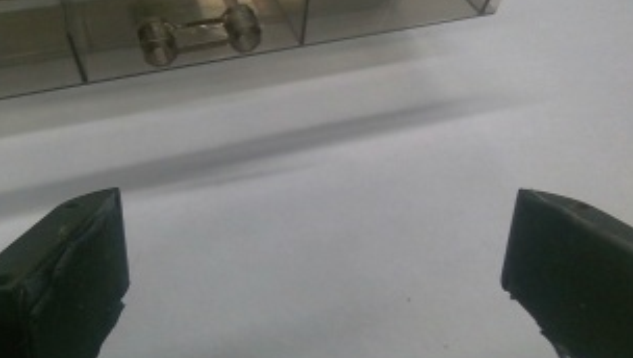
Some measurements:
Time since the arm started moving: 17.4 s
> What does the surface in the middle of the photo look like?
It is a plain, pale, smooth surface with some soft shadows across it.
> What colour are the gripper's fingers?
The gripper's fingers are very dark, close to black.
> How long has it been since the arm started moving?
It has been 17.4 seconds since the arm started moving.
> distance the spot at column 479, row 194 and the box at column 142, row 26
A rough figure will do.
Best guess: 0.12 meters.
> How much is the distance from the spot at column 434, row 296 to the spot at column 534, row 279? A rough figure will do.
Best guess: 0.05 meters.
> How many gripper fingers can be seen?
Two gripper fingers can be seen.
